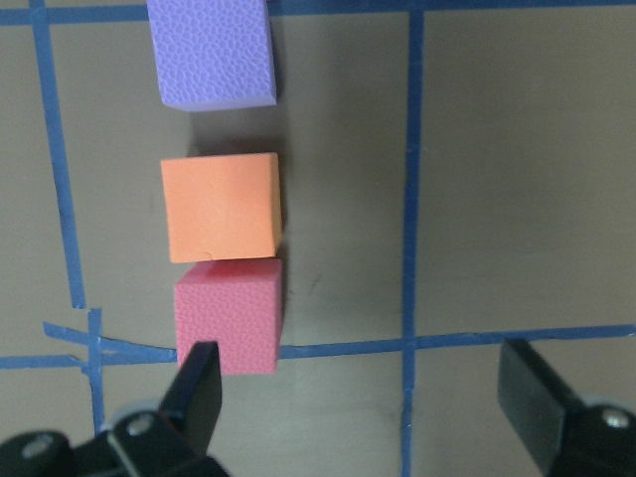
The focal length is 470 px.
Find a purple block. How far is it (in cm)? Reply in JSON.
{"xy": [213, 44], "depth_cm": 24.0}
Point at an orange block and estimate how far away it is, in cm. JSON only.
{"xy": [222, 198], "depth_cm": 26.2}
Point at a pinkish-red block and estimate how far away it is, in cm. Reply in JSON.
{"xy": [229, 300], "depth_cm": 27.9}
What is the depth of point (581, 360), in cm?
36.5
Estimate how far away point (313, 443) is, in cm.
37.1
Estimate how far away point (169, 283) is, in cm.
33.5
